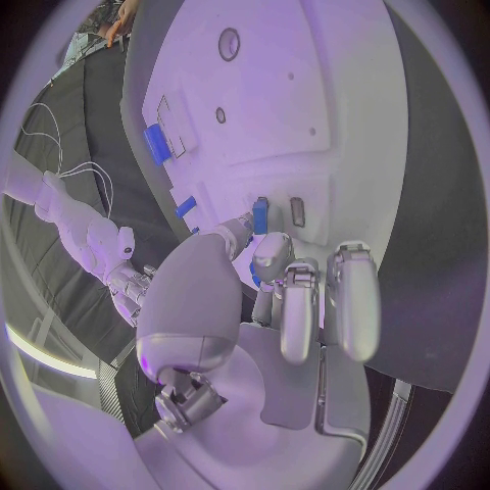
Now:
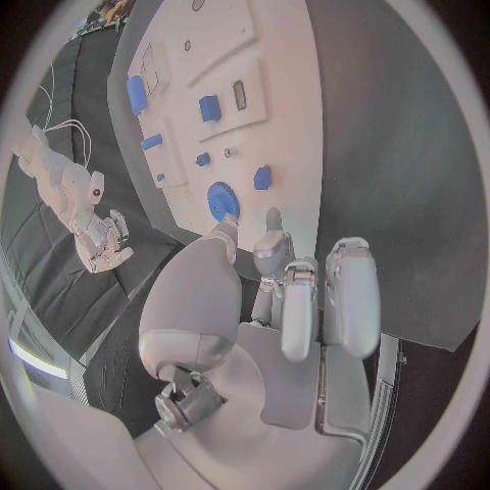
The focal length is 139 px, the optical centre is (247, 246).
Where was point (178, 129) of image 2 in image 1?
[214, 199]
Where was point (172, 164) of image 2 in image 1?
[209, 226]
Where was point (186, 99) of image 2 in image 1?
[224, 177]
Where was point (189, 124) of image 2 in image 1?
[229, 202]
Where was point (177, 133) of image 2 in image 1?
[213, 202]
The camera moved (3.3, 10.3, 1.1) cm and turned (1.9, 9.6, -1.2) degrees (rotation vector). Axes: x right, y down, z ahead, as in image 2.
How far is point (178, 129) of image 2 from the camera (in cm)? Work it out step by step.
In image 1: (214, 199)
Lens distortion: too large to triangulate
Estimated depth ~ 18.0 cm
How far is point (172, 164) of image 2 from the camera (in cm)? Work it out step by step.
In image 1: (209, 226)
Lens distortion: too large to triangulate
Estimated depth ~ 22.7 cm
